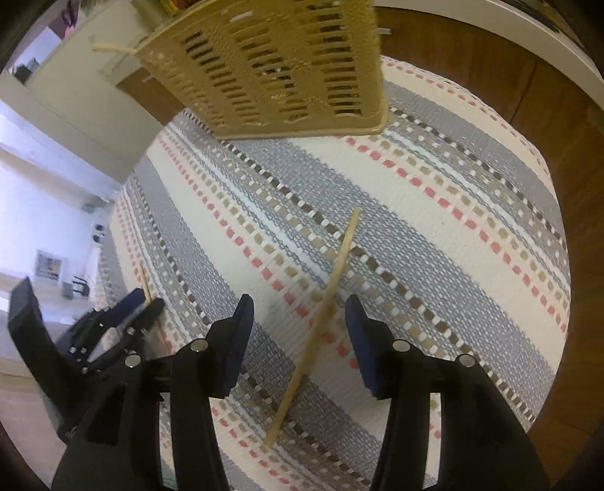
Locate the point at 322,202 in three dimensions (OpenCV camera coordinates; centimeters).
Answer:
(1.7, -3.3, 17.5)

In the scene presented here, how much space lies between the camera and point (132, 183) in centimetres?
28.2

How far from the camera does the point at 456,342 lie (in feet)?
0.392

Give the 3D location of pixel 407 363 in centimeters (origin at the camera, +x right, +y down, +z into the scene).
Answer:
(3.7, 4.1, 6.7)

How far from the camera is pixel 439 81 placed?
0.556 feet

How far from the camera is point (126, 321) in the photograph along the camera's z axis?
7.23 inches

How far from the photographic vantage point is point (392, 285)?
0.144 meters

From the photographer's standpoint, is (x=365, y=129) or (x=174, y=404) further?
(x=365, y=129)

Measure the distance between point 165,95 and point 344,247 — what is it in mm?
665

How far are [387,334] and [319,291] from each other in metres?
0.076

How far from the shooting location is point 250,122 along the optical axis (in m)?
0.184

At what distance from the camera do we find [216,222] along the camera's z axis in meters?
0.202

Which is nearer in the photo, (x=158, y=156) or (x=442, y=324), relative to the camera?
(x=442, y=324)

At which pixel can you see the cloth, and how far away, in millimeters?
[453, 226], 139 millimeters

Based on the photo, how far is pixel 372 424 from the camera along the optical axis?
120 millimetres

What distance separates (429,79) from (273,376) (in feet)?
1.047

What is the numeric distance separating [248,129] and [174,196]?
0.116 meters

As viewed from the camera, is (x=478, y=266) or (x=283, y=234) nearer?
(x=478, y=266)
